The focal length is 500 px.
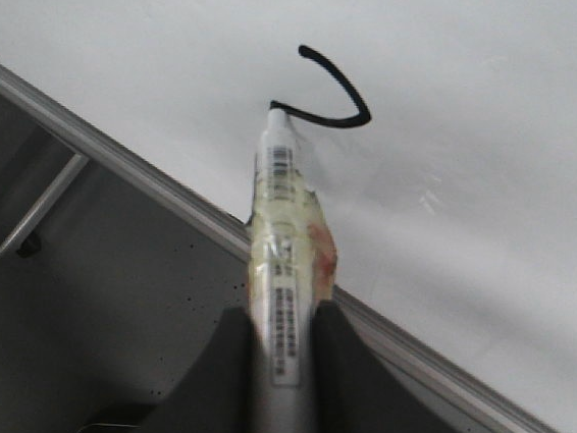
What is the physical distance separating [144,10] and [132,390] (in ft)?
3.267

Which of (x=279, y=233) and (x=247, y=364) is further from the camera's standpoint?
(x=279, y=233)

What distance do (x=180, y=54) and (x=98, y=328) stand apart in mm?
1015

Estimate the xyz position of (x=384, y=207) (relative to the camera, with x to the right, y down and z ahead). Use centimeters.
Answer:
(3.3, -0.3, 16.9)

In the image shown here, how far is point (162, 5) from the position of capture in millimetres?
169

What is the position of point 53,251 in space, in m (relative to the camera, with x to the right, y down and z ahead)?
(-0.532, 0.078, 1.134)

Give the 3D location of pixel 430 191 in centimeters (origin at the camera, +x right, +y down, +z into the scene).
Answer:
(4.4, -0.8, 15.6)

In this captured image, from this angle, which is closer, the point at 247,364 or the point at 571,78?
the point at 247,364

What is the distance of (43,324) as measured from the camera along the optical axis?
109.4cm

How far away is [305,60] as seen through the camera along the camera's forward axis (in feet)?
0.498

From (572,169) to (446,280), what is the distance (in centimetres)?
6.0

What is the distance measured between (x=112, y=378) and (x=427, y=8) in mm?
1074

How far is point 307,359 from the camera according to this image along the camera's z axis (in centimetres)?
9.7

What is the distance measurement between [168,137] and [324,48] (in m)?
0.089

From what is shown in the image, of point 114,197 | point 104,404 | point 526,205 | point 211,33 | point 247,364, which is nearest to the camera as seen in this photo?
point 247,364

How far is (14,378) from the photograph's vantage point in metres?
1.070

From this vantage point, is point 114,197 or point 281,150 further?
point 114,197

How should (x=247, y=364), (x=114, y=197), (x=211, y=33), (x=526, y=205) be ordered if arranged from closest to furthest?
1. (x=247, y=364)
2. (x=526, y=205)
3. (x=211, y=33)
4. (x=114, y=197)

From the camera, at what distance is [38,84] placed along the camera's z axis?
0.781ft

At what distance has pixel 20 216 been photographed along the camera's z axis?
112.7 cm

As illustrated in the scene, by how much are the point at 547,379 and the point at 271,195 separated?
0.122 m

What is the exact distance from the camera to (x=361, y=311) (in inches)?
8.26

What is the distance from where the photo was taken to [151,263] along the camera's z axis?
1099 mm
